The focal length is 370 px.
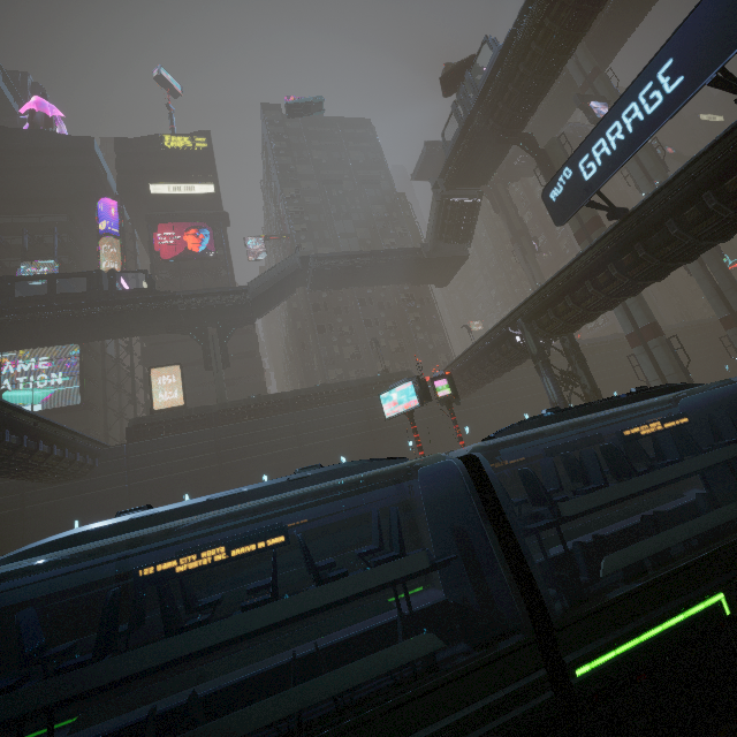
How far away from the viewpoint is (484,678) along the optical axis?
4926 mm

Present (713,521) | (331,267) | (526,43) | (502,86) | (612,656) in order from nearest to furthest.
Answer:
1. (612,656)
2. (713,521)
3. (526,43)
4. (502,86)
5. (331,267)

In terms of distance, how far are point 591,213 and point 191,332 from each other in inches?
1375

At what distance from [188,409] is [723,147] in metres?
32.8

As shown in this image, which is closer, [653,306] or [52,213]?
[52,213]

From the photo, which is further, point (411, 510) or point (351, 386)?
point (351, 386)

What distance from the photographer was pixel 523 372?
37.0 meters

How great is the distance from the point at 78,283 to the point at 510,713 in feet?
179

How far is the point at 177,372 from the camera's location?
39469 mm

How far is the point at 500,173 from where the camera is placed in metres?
51.9

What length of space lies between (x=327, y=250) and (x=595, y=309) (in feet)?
127

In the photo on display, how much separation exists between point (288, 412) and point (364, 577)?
2605 centimetres

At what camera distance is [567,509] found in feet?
20.9

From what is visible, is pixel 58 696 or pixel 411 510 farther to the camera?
pixel 411 510

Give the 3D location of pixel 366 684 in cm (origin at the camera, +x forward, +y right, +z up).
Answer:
(661, -3, -567)

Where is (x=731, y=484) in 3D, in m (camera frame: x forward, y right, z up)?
(9.65, 9.51, -3.03)

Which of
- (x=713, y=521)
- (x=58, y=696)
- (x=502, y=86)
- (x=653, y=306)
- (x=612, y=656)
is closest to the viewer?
(x=58, y=696)

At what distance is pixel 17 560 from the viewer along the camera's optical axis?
502 cm

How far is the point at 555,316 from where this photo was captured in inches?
778

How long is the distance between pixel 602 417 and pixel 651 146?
31038 mm

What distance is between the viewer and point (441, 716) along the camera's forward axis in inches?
184

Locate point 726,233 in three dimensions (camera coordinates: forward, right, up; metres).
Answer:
(13.77, 13.36, 5.05)

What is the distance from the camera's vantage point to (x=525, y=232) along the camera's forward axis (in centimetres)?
4903
